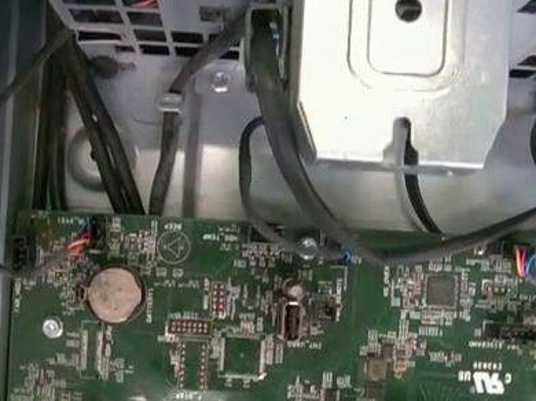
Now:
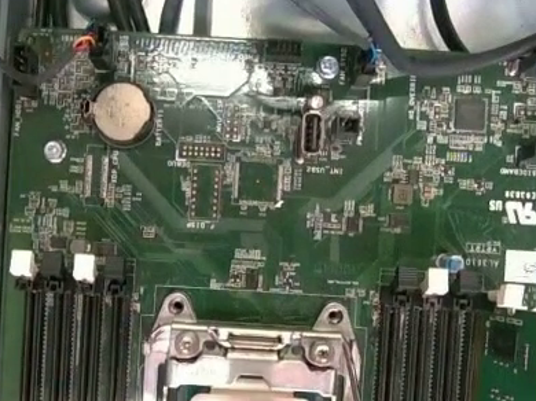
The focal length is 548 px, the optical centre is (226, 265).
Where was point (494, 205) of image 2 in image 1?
[462, 375]
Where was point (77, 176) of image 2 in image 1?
[73, 350]
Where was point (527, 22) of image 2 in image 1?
[496, 195]
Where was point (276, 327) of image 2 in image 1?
out of view
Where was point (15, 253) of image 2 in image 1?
out of view
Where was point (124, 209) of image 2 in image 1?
[117, 381]
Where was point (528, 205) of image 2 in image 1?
[494, 375]
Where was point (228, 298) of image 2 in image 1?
out of view
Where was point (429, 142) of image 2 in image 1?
[402, 317]
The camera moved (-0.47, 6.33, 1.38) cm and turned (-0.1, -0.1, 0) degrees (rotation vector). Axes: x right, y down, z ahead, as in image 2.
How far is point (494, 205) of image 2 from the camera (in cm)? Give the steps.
Match in image 1: (462, 375)
Lens distortion: small
With the camera's turn undone = (462, 375) rotated by (0.1, 0.1, 0) degrees = (463, 374)
Parallax in y = 374 - 205 = 169 px
Pixels from centre = 374 - 265 = 109 px
Depth = (focal length * move down - pixels from centre * move ahead) / parallax = (548 * 6.33 - 109 * 1.38) / 169 = (3468.84 - 150.42) / 169 = 3318.42 / 169 = 19.6 cm
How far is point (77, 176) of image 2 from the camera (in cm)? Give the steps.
Match in image 1: (73, 350)
Lens distortion: small
With the camera's turn undone = (73, 350) rotated by (0.1, 0.1, 0) degrees = (74, 349)
Parallax in y = 349 - 176 = 173 px
Pixels from centre = 349 - 265 = 84 px
Depth = (focal length * move down - pixels from centre * move ahead) / parallax = (548 * 6.33 - 84 * 1.38) / 173 = (3468.84 - 115.92) / 173 = 3352.92 / 173 = 19.4 cm
